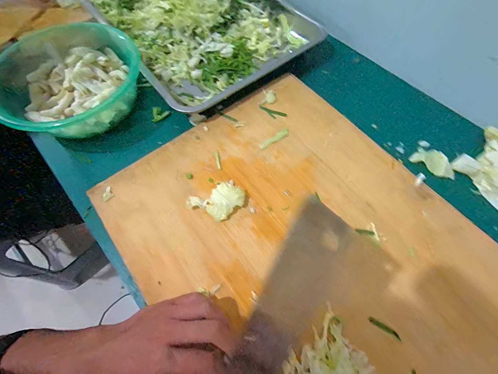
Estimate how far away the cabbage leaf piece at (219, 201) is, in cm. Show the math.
Endpoints: (191, 208), (238, 186)
Physical span: about 7.4 cm
Span in pixels = sqrt((238 - 191)^2 + (208 - 186)^2) = 52 px
Focal length: about 240 px
Depth = focal length * physical span / span in pixels = 240 * 7.4 / 52 = 34.2 cm
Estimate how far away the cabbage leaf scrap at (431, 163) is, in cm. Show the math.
Endpoints: (411, 154), (454, 178)
Physical span: about 7.9 cm
Span in pixels = sqrt((454 - 411)^2 + (178 - 154)^2) = 49 px
Depth = focal length * physical span / span in pixels = 240 * 7.9 / 49 = 38.7 cm
